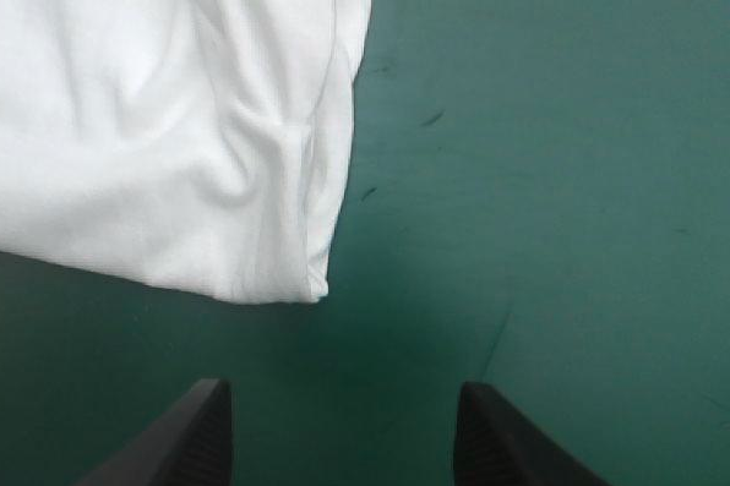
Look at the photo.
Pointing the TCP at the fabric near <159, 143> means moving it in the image up.
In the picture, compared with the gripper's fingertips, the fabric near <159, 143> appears higher.
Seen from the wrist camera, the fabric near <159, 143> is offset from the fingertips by 2.3 in to the left.
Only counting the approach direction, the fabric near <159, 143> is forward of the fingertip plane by 3.6 in.
